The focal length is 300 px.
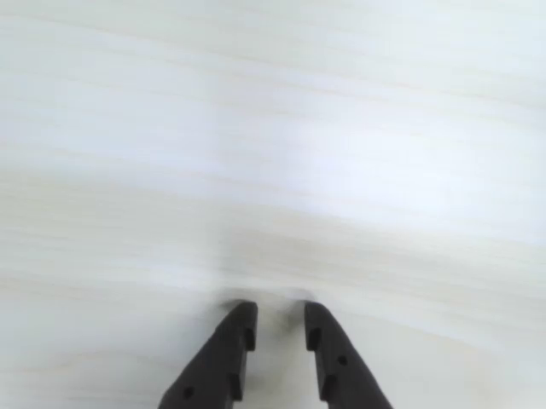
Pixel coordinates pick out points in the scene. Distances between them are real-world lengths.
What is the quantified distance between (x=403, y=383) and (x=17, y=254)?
0.177m

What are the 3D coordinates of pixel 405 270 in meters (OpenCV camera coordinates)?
(0.068, 0.020, 0.129)

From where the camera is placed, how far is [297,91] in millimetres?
127

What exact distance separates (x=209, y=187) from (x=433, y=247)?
100 millimetres

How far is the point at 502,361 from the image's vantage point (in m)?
0.132

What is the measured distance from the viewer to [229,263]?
12.8cm

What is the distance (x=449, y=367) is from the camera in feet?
0.431

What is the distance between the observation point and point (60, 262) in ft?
0.420

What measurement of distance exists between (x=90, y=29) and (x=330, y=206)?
0.126 m

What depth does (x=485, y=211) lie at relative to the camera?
0.128 m

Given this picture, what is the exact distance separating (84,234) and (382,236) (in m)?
0.128

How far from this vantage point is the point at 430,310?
13.0cm

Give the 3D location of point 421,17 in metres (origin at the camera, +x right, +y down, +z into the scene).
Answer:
(0.074, -0.089, 0.126)

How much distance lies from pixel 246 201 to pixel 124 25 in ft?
0.295

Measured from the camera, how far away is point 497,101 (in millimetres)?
127

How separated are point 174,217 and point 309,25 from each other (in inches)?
3.94

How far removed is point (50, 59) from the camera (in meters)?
0.124

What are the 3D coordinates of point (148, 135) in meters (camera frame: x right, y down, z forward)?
(-0.043, -0.037, 0.126)
